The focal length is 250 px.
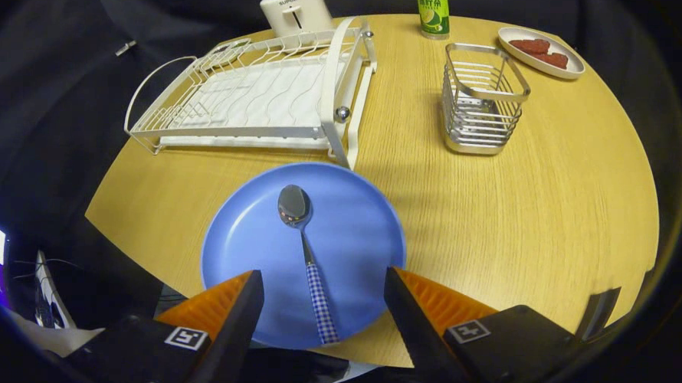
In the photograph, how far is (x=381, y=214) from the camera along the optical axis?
0.239m

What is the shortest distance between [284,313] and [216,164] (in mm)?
261

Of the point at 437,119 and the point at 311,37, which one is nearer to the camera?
the point at 437,119

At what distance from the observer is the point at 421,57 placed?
1.252 ft

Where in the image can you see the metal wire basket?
(483, 99)

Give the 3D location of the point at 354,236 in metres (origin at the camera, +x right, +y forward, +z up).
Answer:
(0.013, 0.239, -0.050)

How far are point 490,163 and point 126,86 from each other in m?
1.164

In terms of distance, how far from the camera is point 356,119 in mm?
294

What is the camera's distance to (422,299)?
107mm

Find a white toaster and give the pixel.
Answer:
(296, 8)

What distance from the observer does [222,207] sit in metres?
0.259

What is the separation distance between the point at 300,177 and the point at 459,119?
186mm

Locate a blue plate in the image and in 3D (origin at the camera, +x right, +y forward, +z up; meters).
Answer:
[348,235], at (0.007, 0.241, -0.049)

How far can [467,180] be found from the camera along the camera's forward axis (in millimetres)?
241

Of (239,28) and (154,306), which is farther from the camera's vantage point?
(154,306)

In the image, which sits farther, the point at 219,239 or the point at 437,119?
the point at 437,119

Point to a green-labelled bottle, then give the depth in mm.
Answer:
[432, 0], 311 mm

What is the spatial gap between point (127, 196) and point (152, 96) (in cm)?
71.9

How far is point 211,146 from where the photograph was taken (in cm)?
36.8

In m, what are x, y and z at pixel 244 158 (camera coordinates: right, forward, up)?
(-0.135, 0.333, 0.053)

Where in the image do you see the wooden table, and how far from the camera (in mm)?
(516, 220), 203 mm

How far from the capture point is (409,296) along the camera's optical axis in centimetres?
11.2

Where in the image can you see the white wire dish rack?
[263, 93]
